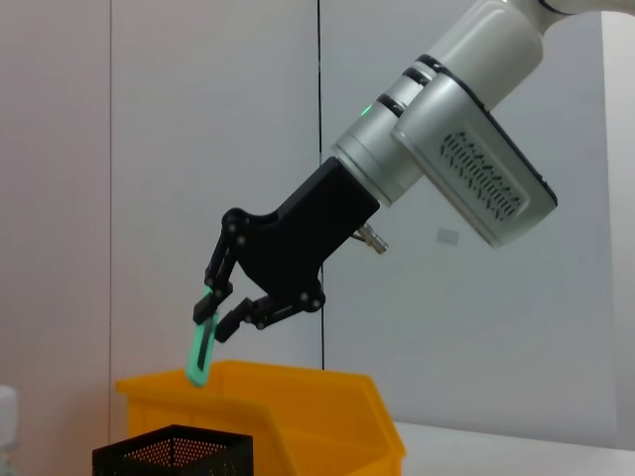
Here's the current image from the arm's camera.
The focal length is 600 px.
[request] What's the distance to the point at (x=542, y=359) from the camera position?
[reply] Approx. 30.7 in
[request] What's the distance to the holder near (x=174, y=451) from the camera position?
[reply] Approx. 16.6 in
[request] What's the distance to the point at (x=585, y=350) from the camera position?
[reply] Approx. 29.8 in
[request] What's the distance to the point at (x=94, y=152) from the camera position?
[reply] Approx. 23.1 in
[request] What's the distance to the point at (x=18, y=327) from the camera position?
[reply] Approx. 20.1 in
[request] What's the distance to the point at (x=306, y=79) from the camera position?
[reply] Approx. 36.1 in
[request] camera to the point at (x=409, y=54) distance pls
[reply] Approx. 34.2 in
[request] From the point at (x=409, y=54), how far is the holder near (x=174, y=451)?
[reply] Approx. 25.7 in
